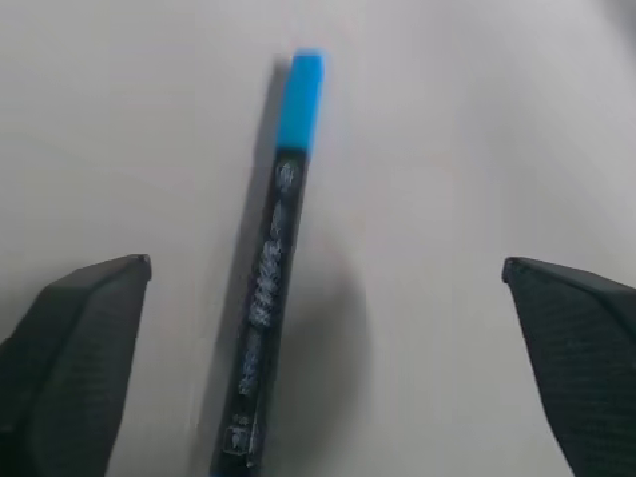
> Verify: the capped marker at (265, 298) has smaller depth from the camera than pixel (632, 23). (yes/no)
yes
> How far apart, point to point, are pixel (617, 358) and the capped marker at (265, 298)? Round it.
7cm
> Compute the depth of pixel (617, 358) in camera coordinates. Round it.
7cm
> Let me know the depth of pixel (576, 474). Round it.
8cm
> Tell me the distance from the viewpoint to pixel (247, 397). Round it.
11cm
> the camera and pixel (390, 259) more than 25cm apart? (yes/no)
no
> Is pixel (311, 452) out past 30cm from the camera? (yes/no)
no
> Give me the range from the camera to pixel (625, 31). Round it.
19cm
